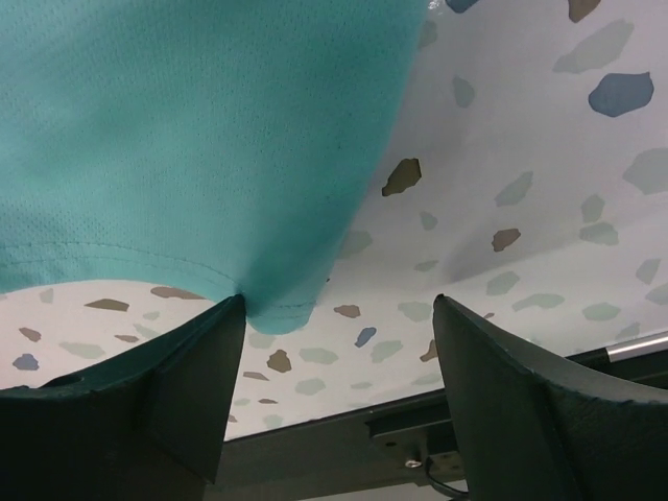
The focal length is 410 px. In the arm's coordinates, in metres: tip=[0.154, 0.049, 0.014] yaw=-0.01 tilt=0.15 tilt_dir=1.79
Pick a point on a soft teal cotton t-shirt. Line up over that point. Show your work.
Soft teal cotton t-shirt: at (193, 143)
Where the gripper would land: (339, 284)
Offset right in the picture: about -0.041 m
Offset up in the picture: about 0.060 m
Picture right, in the arm's axes = (cos(yaw), sin(yaw)) = (cos(-0.01), sin(-0.01)) = (1.000, -0.010)
Picture up, in the arm's axes = (-sin(yaw), cos(yaw)) = (0.010, 1.000)
Move = offset right * picture right + offset up * picture up = -0.041 * (1.000, -0.010) + 0.060 * (0.010, 1.000) = (-0.040, 0.060) m
Goal = tip + move = (0.154, 0.049) + (-0.040, 0.060) = (0.114, 0.109) m
Distance to move = sqrt((-0.040)^2 + 0.060^2) = 0.072 m
Lined up before moving (within 0.02 m)? 0.072 >= 0.02, so no
